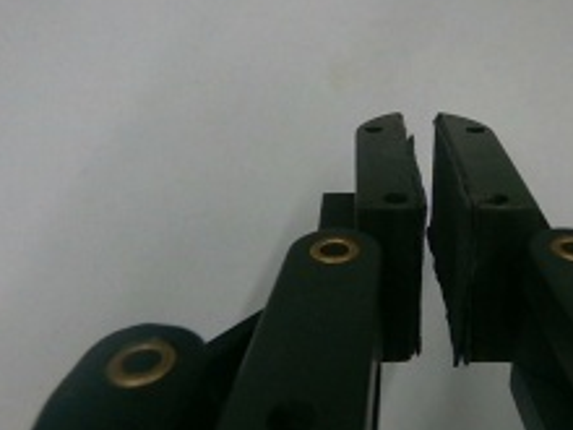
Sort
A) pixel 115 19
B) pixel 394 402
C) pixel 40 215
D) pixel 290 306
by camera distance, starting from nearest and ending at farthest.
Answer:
pixel 290 306 < pixel 394 402 < pixel 40 215 < pixel 115 19

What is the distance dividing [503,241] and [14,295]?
0.340 ft

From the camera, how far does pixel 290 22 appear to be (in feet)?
0.501

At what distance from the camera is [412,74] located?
0.469 feet

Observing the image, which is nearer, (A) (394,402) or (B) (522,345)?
(B) (522,345)

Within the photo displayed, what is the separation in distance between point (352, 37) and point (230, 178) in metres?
0.051

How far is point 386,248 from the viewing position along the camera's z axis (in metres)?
0.079

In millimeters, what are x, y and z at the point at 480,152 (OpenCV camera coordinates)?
(31, -10, 87)

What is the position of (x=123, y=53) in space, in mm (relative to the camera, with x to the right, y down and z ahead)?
(-41, -42, 154)

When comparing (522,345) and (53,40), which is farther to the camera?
(53,40)

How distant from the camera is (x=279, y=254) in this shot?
0.420ft

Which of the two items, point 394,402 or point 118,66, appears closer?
point 394,402

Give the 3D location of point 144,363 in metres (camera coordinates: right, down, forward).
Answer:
(-0.014, 0.016, 0.063)

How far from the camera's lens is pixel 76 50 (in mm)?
155

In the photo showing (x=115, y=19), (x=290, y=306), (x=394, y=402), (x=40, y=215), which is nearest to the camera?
(x=290, y=306)

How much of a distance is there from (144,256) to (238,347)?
66 mm

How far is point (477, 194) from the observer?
0.077 meters

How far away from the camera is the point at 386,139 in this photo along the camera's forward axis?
0.094 m

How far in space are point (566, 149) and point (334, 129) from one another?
0.058m

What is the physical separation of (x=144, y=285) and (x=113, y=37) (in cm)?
6.9

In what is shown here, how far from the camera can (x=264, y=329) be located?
63mm

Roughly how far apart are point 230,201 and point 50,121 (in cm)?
5.0

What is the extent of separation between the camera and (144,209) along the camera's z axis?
5.34 inches
